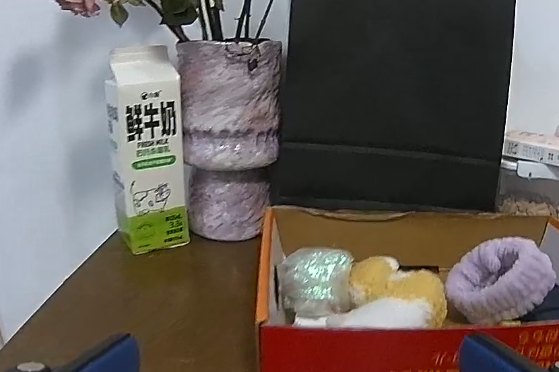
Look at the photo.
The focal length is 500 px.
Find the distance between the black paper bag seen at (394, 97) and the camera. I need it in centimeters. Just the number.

54

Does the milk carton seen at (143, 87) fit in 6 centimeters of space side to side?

Nope

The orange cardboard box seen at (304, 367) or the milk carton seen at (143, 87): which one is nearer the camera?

orange cardboard box

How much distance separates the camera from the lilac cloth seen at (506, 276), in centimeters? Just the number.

41

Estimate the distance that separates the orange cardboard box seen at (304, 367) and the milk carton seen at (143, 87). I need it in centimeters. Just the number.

35

